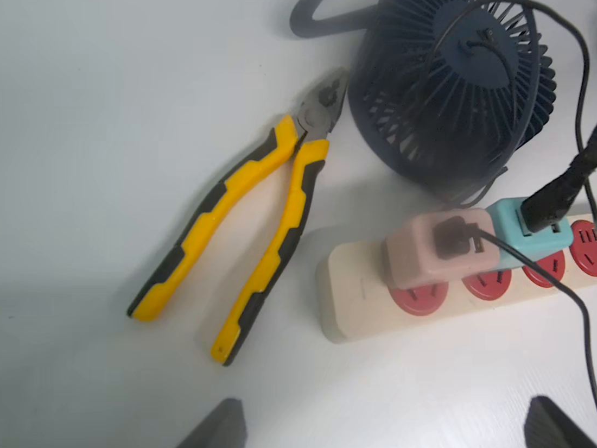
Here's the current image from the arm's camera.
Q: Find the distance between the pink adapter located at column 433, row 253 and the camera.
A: approx. 14.1 cm
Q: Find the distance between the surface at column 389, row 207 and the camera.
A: approx. 23.0 cm
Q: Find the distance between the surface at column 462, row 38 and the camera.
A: approx. 19.6 cm
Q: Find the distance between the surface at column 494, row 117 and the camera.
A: approx. 18.5 cm
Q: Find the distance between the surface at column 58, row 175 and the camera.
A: approx. 20.7 cm
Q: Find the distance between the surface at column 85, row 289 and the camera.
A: approx. 19.4 cm
